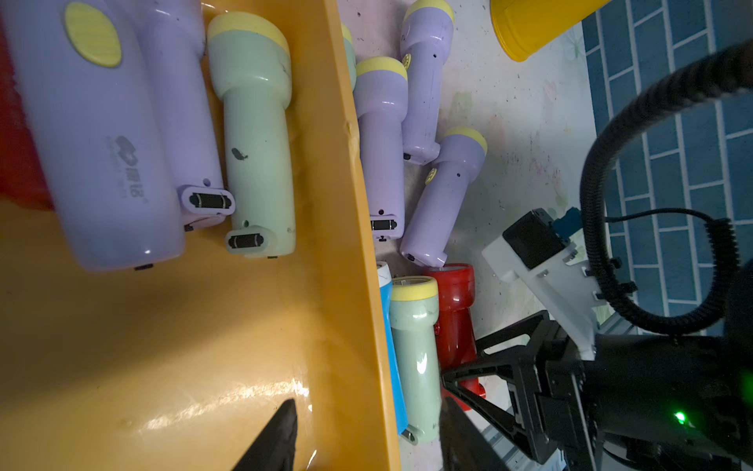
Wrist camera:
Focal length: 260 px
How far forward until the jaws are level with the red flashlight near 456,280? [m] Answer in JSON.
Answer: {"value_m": 0.123}
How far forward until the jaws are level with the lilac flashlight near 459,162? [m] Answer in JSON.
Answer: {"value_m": 0.176}
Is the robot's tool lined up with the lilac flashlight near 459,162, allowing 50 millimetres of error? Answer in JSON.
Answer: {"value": false}
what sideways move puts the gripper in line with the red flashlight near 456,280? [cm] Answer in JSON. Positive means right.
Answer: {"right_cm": 7.3}
